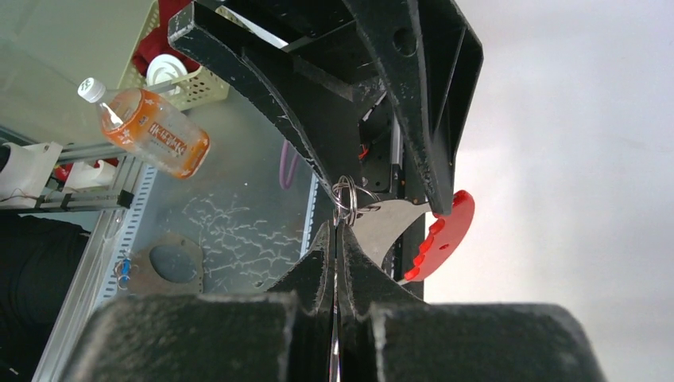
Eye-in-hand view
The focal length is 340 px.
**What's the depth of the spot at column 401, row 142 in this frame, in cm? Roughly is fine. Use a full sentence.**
From the lens, the spot at column 401, row 142 is about 49 centimetres away.

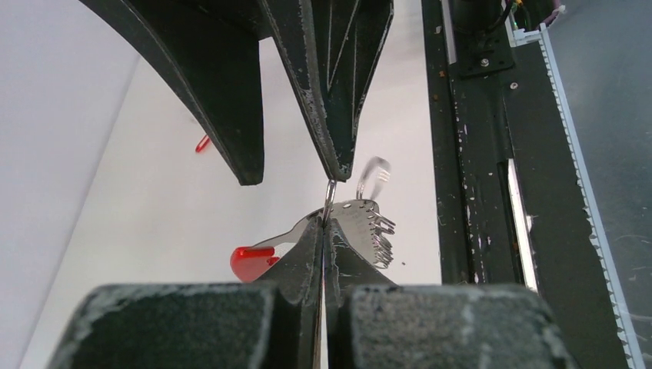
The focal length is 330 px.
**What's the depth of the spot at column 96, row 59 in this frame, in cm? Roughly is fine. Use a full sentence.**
From the lens, the spot at column 96, row 59 is about 75 centimetres away.

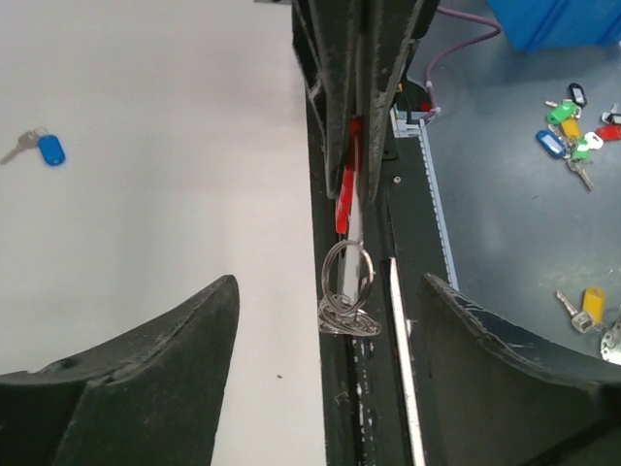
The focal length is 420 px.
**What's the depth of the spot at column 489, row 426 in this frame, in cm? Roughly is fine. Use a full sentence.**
From the lens, the spot at column 489, row 426 is about 8 centimetres away.

